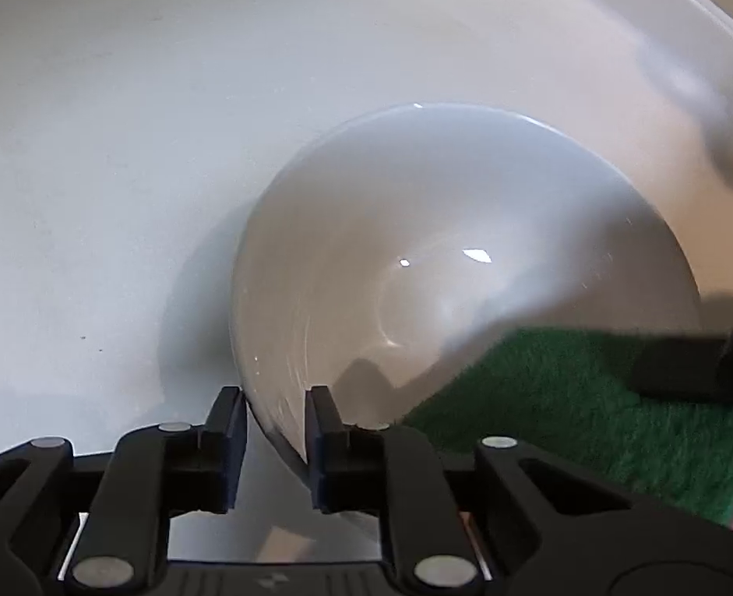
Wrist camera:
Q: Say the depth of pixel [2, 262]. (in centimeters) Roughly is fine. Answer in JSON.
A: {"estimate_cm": 24}
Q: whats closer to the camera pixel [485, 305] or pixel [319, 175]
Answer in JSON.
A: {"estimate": "pixel [319, 175]"}
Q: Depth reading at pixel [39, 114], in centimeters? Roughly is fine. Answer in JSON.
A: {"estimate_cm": 28}
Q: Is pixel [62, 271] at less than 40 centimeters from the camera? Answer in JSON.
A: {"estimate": true}
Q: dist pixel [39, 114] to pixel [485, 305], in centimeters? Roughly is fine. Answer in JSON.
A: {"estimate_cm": 26}
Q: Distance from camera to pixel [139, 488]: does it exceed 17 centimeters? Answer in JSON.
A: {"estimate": false}
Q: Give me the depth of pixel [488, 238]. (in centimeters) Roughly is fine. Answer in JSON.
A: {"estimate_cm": 22}
